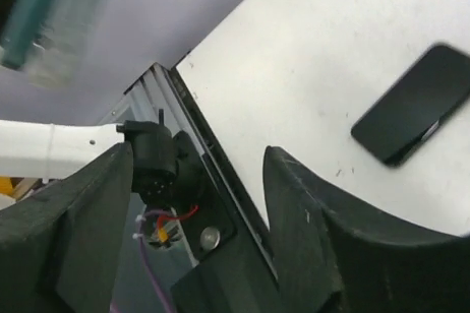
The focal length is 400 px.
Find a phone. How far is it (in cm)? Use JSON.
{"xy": [442, 80], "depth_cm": 42.8}
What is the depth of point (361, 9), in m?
0.542
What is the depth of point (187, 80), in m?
0.702
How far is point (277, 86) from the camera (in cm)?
57.3
